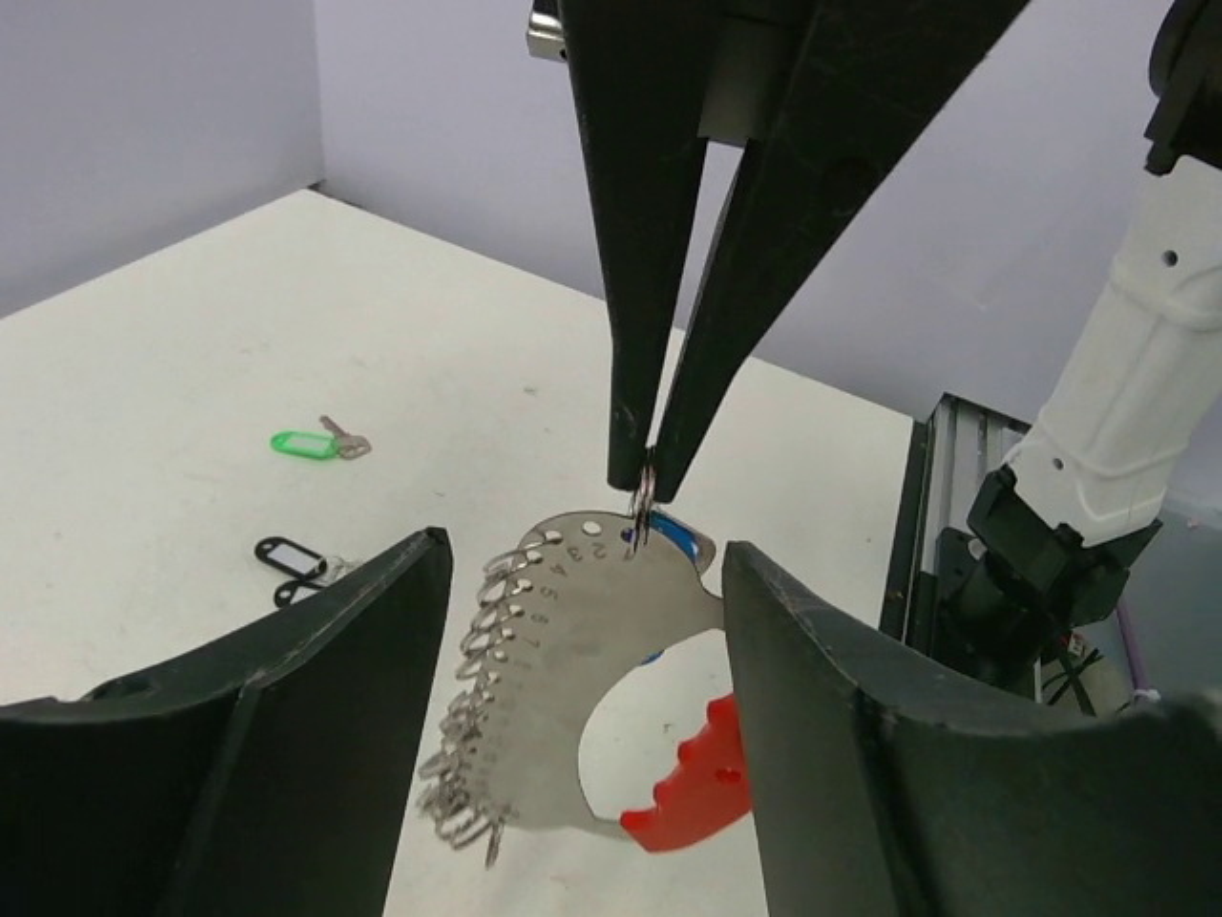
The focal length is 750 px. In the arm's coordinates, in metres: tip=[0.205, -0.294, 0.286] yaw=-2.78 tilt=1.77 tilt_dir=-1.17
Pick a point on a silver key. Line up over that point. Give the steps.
Silver key: pixel (354, 447)
Spot straight below the gripper: (581, 553)
Gap right in the picture ≈ -0.144 m
Gap up in the picture ≈ 0.327 m
Picture right, in the arm's axes = (cos(yaw), sin(yaw)) = (cos(-2.78), sin(-2.78)) = (-0.935, -0.354)
Picture up, in the arm's axes = (-sin(yaw), cos(yaw)) = (0.354, -0.935)
Move = gap right · picture right + gap up · picture up = -0.144 · (-0.935, -0.354) + 0.327 · (0.354, -0.935) = (0.250, -0.255) m
Target = tip + move = (0.205, -0.294) + (0.250, -0.255) = (0.455, -0.549) m
Distance to move = √(0.250² + (-0.255)²) = 0.357 m
Already lined up (within 0.02 m)? 0.357 ≥ 0.02, so no
